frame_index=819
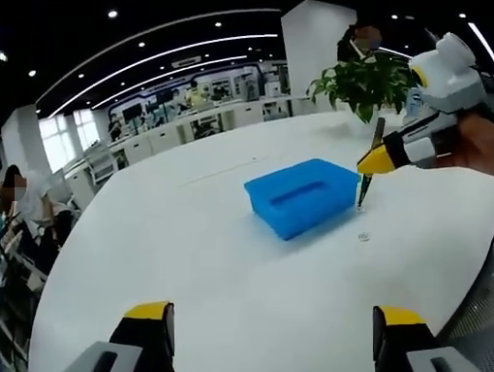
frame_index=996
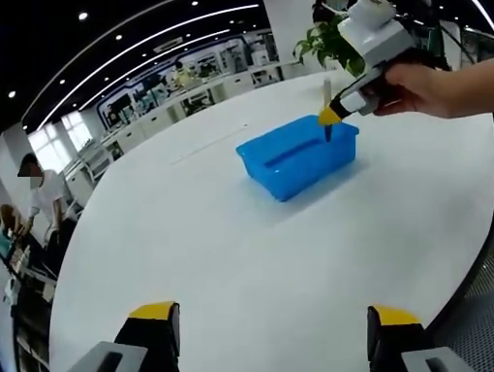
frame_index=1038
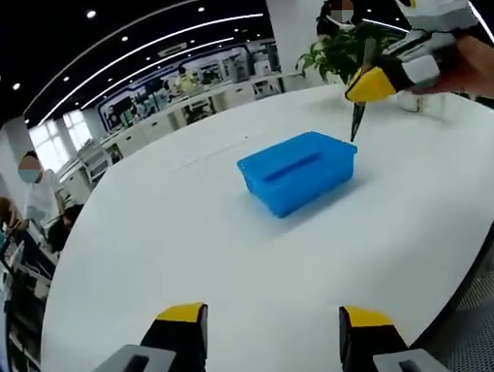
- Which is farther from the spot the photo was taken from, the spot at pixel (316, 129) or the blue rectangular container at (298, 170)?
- The spot at pixel (316, 129)
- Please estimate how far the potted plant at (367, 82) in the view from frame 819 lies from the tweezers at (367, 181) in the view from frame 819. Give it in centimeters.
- Approx. 50.7 centimeters
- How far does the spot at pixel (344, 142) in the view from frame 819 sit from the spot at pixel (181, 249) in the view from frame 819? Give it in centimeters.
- Approx. 57.9 centimeters
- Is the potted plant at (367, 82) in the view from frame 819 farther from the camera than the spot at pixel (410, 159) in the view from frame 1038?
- Yes
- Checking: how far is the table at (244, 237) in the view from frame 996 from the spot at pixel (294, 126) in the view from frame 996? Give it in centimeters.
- Approx. 22.2 centimeters
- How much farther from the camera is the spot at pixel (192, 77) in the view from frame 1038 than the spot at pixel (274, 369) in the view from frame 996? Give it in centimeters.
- 459.1 centimeters
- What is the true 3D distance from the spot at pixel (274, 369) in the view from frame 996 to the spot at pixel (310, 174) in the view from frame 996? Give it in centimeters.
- Approx. 23.7 centimeters
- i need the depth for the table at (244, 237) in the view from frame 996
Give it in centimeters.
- Approx. 25.1 centimeters
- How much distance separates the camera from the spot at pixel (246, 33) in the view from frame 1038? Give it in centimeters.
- Approx. 449.9 centimeters
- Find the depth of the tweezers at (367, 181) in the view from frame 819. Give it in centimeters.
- Approx. 21.3 centimeters
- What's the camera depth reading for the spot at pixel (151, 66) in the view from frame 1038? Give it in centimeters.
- Approx. 431.8 centimeters
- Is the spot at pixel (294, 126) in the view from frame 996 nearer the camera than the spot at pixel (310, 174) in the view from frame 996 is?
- No
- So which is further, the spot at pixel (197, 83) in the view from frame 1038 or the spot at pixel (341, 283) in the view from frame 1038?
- The spot at pixel (197, 83) in the view from frame 1038
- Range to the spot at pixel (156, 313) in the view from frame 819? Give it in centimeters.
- Approx. 8.1 centimeters
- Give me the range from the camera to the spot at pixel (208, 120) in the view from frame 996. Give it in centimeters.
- Approx. 79.3 centimeters
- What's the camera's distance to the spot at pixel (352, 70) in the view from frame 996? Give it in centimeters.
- Approx. 53.9 centimeters
